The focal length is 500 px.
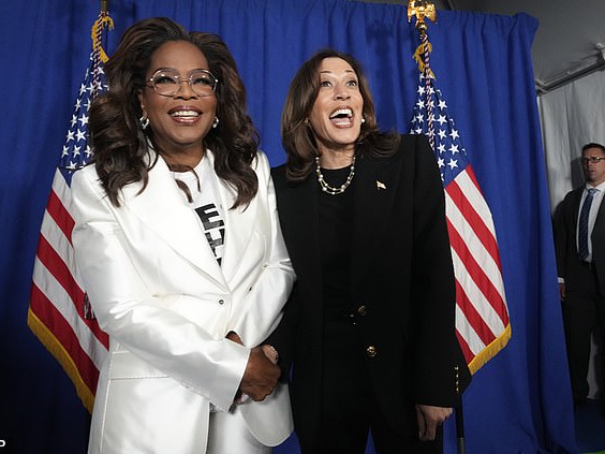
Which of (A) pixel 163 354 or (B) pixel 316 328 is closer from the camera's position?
(A) pixel 163 354

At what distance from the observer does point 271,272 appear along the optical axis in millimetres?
1353

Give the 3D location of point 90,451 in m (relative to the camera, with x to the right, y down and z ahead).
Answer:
(-0.50, 0.53, 1.18)

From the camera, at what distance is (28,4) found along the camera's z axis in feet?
9.88

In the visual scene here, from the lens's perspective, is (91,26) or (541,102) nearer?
(91,26)

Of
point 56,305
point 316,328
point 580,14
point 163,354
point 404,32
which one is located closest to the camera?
point 163,354

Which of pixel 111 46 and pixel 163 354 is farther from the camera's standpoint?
pixel 111 46

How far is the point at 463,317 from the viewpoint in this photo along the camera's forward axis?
2.94 metres

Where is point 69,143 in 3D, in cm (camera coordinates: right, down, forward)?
(-126, -45, 270)

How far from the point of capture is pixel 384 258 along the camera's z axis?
133 centimetres

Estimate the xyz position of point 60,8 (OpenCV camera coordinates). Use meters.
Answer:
(-1.46, -1.32, 3.03)

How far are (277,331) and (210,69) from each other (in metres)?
0.77

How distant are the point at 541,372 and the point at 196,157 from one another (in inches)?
116

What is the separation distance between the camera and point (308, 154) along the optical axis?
1.59 meters

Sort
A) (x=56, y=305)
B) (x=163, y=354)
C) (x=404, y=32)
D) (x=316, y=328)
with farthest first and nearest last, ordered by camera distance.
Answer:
(x=404, y=32) > (x=56, y=305) > (x=316, y=328) > (x=163, y=354)

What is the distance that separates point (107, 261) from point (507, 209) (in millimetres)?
2946

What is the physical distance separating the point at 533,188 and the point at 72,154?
295cm

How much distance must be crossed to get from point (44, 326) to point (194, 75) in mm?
1866

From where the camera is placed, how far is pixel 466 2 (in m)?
4.89

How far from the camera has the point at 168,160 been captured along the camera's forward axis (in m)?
1.38

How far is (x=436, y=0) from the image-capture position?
479 cm

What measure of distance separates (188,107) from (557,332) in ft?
9.88

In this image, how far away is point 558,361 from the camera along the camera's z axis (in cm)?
330
